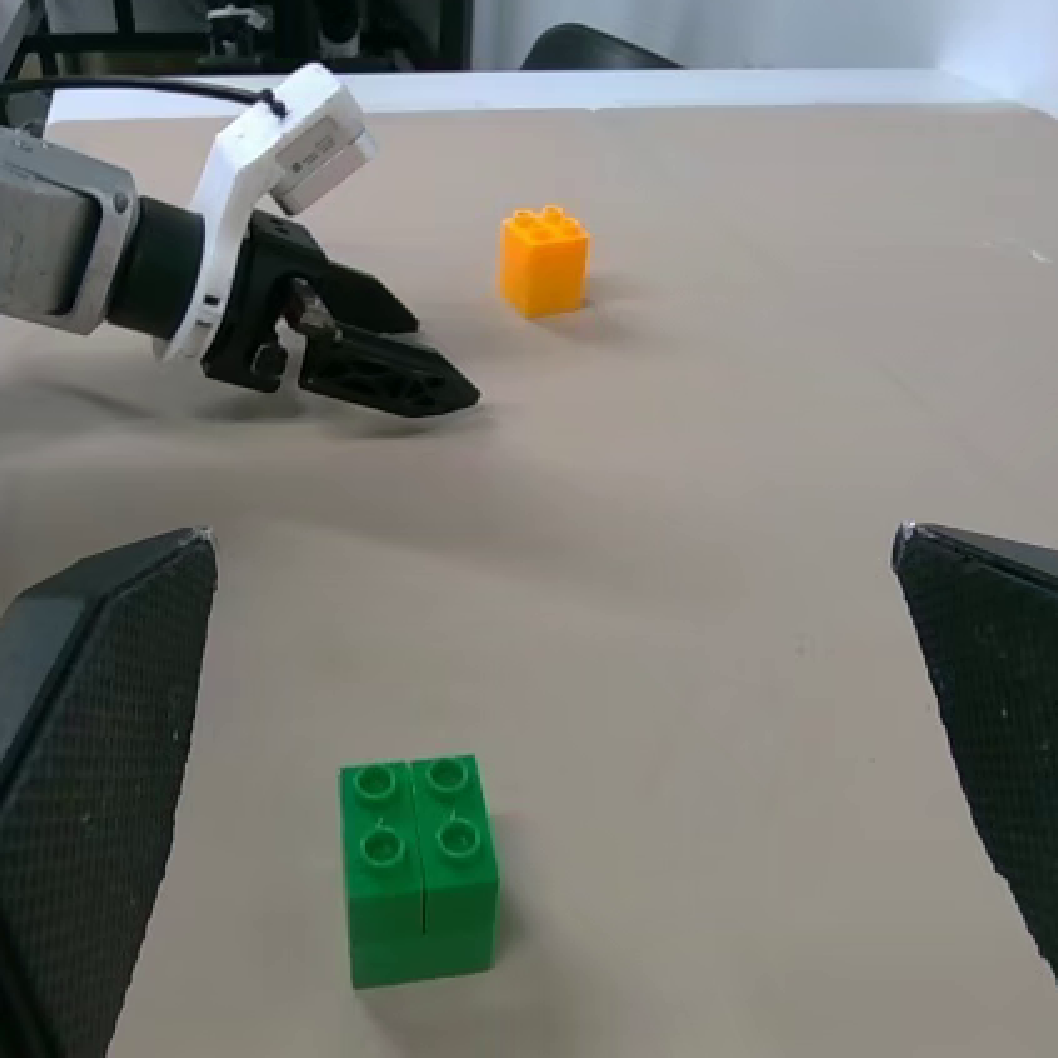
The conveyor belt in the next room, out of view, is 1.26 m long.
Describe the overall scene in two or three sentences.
Two toy building blocks, one green and one orange, stand apart on a flat beige-brown surface. A robot arm with a black two-fingered gripper and a white bracket reaches in from the left. The dark fingers of another gripper frame the view on both sides.
Report the depth value at the green cube @ 418,866. Use m. Digits only.
0.194
Would you mind estimating how wide the orange cube @ 546,261 is in m? Digits only.
0.043
The orange cube @ 546,261 from the green cube @ 418,866, distance in m? Digits only.
0.315
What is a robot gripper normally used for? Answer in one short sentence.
It is used to grasp and move objects.
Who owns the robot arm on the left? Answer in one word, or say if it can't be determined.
Unknown
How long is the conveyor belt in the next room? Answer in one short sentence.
The conveyor belt is 1.26 m long.
